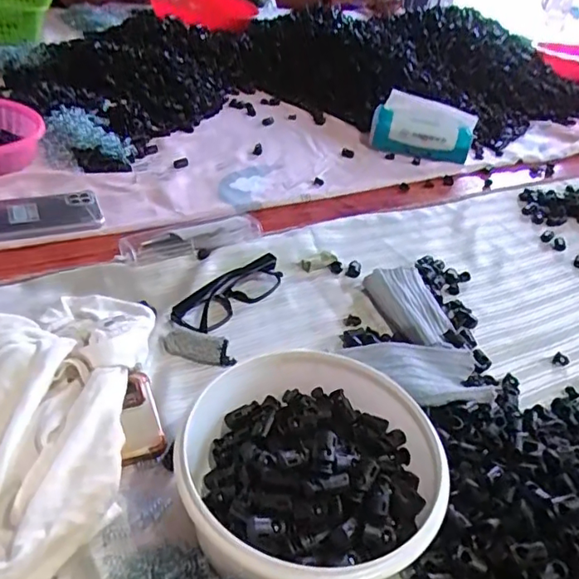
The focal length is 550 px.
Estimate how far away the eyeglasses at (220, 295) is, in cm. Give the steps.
Opposite edges: (173, 322), (275, 257)
True size ~ 12.1 cm
Size in the image = sqrt((275 - 173)**2 + (322 - 257)**2) = 121 px
Distance = focal length * true size / size in the image = 550 * 12.1 / 121 = 55.0 cm
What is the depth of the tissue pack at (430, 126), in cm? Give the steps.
Opposite edges: (373, 116), (471, 141)
True size ~ 17.3 cm
Size in the image = sqrt((471 - 373)**2 + (141 - 116)**2) = 101 px
Distance = focal length * true size / size in the image = 550 * 17.3 / 101 = 94.2 cm
